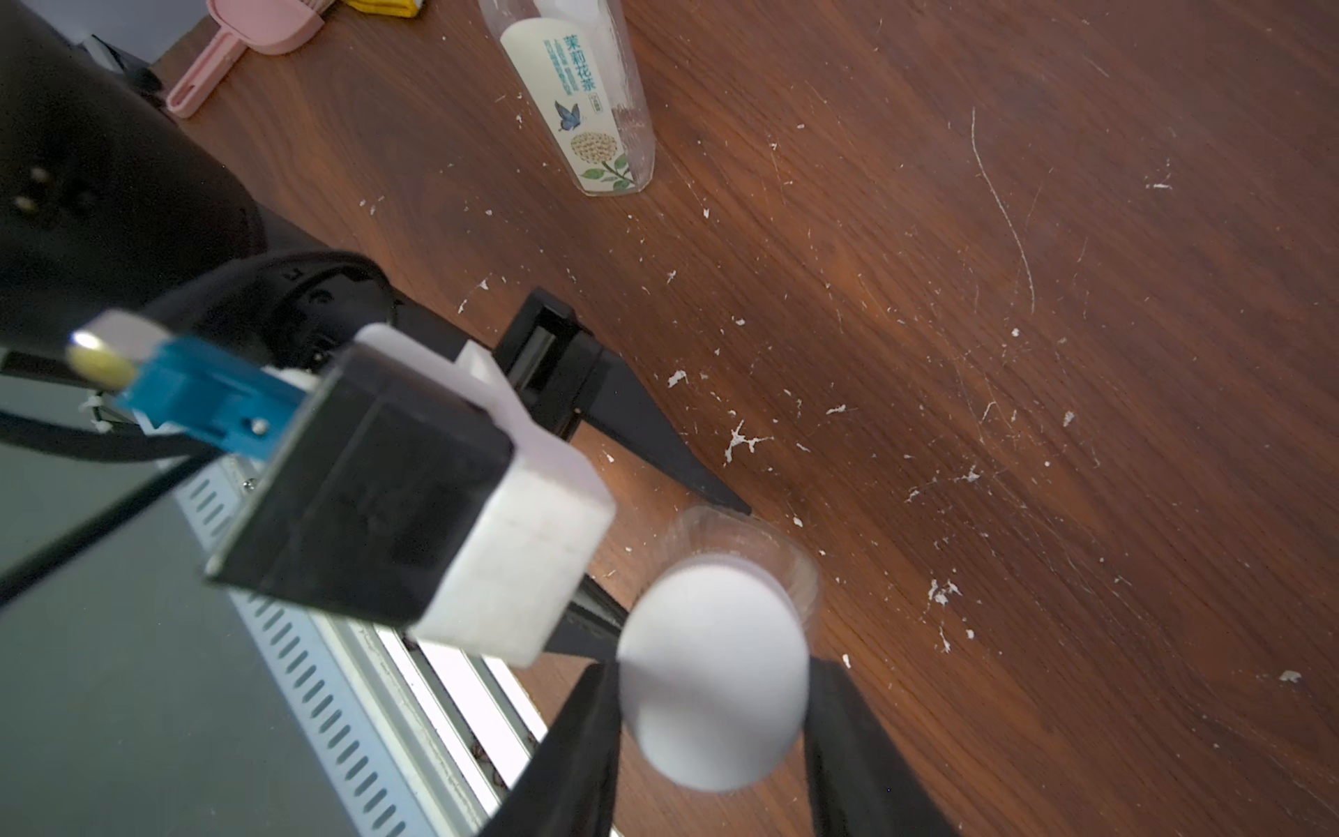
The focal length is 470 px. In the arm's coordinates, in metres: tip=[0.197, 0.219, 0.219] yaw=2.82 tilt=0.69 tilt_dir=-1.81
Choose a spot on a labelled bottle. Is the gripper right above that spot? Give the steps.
Labelled bottle: at (586, 109)
Where the gripper would land: (695, 688)
Error right in the picture ≈ -0.071 m
Error up in the picture ≈ 0.250 m
Picture right, in the arm's axes = (cos(yaw), sin(yaw)) = (cos(2.82), sin(2.82)) = (-0.949, 0.316)
Picture up, in the arm's axes = (-sin(yaw), cos(yaw)) = (-0.316, -0.949)
Move = error right × picture right + error up × picture up = -0.071 × (-0.949, 0.316) + 0.250 × (-0.316, -0.949) = (-0.012, -0.260) m
New position = tip + move = (0.197, 0.219) + (-0.012, -0.260) = (0.185, -0.041) m
Distance to move = √((-0.012)² + (-0.260)²) = 0.260 m
Lined up (within 0.02 m)? 0.260 ≥ 0.02, so no
